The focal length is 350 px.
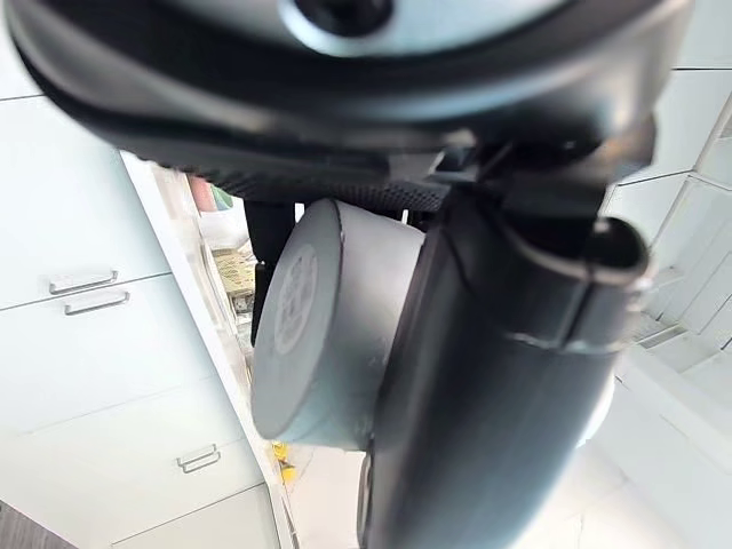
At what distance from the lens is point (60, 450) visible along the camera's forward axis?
106.6 cm

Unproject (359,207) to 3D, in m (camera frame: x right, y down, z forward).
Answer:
(-0.007, -0.024, 0.105)

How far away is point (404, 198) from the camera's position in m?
0.10

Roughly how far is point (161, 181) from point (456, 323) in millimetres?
978

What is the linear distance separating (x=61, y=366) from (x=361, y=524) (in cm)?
119.9

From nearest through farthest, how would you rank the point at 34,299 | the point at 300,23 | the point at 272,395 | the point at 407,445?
the point at 300,23, the point at 407,445, the point at 272,395, the point at 34,299

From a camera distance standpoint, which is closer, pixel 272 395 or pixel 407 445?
pixel 407 445

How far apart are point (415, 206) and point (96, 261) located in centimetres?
98.0

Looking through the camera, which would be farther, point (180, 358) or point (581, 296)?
point (180, 358)

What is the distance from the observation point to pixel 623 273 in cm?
4.7

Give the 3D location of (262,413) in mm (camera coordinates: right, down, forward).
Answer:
(-35, 36, 100)

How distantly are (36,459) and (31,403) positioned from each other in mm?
254

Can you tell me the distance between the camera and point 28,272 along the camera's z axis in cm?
76.8

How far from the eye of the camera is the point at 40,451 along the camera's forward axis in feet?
3.40

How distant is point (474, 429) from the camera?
5.6 cm

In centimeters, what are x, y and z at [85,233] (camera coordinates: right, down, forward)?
(-66.2, -11.9, 77.1)

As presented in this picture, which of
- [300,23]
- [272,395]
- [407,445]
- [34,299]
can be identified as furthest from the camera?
[34,299]

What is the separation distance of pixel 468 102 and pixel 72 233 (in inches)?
39.46

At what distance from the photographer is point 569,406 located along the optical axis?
53 millimetres

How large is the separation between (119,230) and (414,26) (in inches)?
38.26

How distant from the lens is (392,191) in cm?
9.9

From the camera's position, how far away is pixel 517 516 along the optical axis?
6.4cm
